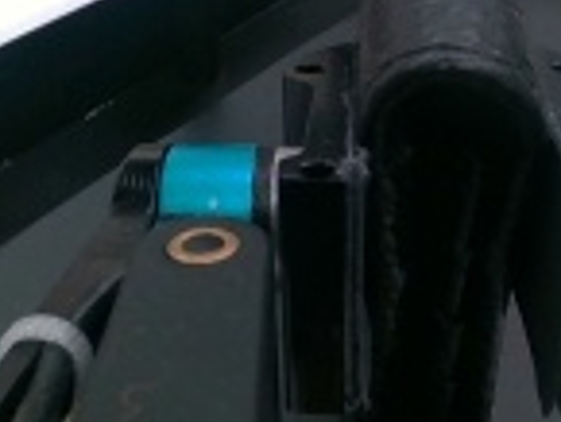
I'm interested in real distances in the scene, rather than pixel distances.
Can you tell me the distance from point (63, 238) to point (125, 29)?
0.183ft

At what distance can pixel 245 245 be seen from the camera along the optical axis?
0.072 metres

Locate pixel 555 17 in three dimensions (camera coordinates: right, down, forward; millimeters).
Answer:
(90, -63, 262)

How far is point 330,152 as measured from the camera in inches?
3.30

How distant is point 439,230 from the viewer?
0.088 metres

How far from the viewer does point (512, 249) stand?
0.089 metres

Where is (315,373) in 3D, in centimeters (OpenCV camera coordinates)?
(0.4, 1.6, 8.7)

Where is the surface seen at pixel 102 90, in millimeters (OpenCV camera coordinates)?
(-44, -30, 214)

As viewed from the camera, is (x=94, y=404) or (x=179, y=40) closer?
(x=94, y=404)

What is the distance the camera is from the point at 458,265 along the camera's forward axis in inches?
3.49

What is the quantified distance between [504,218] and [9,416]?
5.1 cm

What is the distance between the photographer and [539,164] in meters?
0.084

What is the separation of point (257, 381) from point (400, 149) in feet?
0.116

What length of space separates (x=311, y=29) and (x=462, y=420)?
0.174 m

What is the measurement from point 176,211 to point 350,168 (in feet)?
0.061

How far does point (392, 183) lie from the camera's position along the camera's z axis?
0.085 m

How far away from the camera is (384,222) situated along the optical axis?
0.085 meters

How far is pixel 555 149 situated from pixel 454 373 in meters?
0.028

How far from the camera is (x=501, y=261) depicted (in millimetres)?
89
